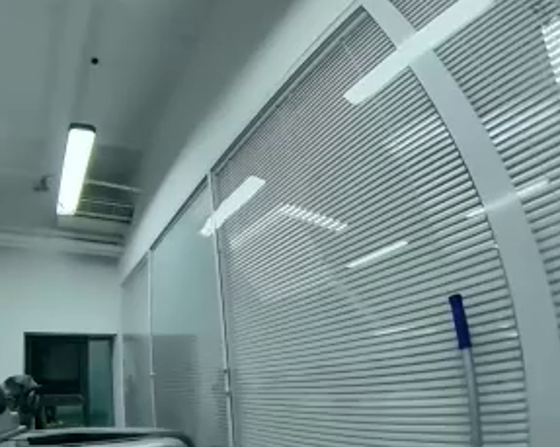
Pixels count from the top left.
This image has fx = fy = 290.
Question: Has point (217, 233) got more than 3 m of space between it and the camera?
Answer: no

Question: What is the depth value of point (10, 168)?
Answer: Its depth is about 244.1 cm.

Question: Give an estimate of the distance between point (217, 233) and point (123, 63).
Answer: Somewhere around 192.5 cm.

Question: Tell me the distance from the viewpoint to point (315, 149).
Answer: Its depth is about 122.3 cm.

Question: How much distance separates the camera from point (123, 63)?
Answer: Point (123, 63) sits about 234.9 cm away.

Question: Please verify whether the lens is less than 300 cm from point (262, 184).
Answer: yes

